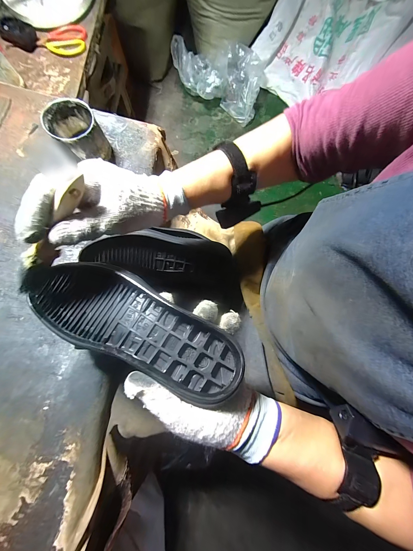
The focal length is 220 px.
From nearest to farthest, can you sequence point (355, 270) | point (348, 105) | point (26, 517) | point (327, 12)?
point (355, 270) → point (348, 105) → point (26, 517) → point (327, 12)

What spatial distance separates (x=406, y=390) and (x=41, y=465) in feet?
1.733

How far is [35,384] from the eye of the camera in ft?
1.291

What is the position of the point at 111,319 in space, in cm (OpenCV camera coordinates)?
(-11.0, 5.1, 25.3)

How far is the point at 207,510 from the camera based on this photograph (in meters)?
0.888

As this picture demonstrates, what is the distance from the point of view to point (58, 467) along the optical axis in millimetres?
366

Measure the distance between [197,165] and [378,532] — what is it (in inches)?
18.10

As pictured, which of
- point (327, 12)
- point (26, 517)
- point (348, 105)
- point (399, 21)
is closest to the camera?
point (348, 105)

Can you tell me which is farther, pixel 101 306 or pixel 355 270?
pixel 101 306

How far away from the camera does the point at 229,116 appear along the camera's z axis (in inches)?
44.01

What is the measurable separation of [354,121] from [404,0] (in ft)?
4.428

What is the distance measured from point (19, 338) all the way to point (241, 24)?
5.130 feet

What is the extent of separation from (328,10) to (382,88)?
4.581ft

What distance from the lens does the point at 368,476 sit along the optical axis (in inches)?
8.97

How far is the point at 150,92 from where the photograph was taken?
115.7cm

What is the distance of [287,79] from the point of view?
1.107 meters

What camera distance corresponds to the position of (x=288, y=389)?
405mm

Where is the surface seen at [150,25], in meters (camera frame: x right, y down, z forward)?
(-0.266, -1.192, 1.043)

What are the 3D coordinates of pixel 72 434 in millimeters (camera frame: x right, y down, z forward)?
(-230, 271, 374)

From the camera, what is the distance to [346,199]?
9.40 inches

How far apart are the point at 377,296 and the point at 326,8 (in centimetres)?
154.9

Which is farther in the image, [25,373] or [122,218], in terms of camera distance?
[25,373]

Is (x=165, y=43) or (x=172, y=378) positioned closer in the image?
(x=172, y=378)
